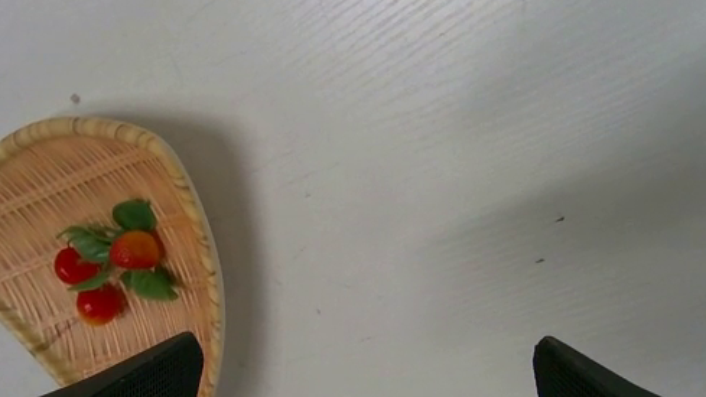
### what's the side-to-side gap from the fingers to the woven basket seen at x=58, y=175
18.6 cm to the left to line up with the woven basket seen at x=58, y=175.

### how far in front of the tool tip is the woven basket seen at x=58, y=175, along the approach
Around 16.9 cm forward.

